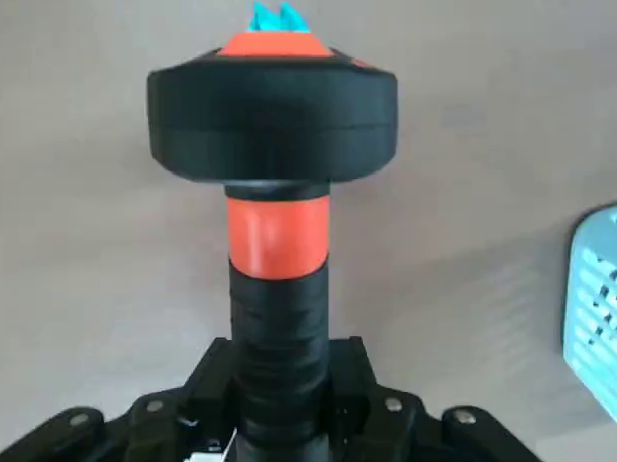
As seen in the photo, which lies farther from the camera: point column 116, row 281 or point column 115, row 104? Point column 116, row 281.
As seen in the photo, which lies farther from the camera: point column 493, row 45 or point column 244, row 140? Point column 493, row 45.
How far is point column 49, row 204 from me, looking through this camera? ~262 mm.
